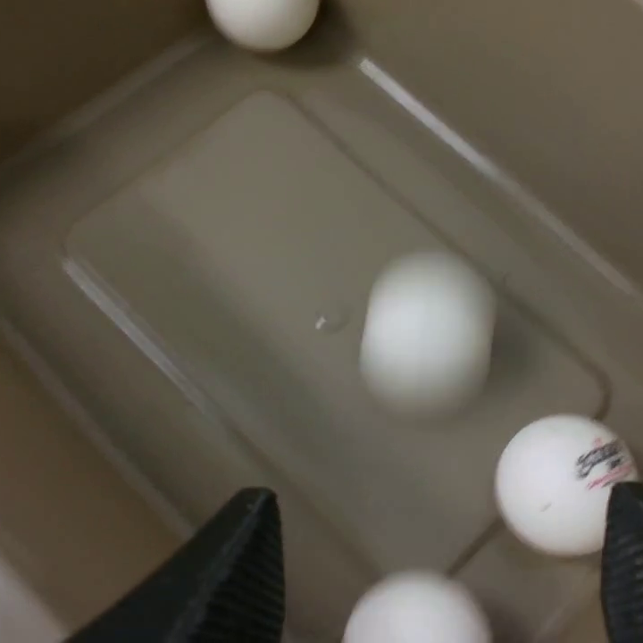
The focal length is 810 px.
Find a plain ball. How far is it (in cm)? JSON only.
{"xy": [430, 311], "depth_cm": 23.5}
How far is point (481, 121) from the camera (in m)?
0.278
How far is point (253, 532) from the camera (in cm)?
10.0
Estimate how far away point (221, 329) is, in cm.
26.6
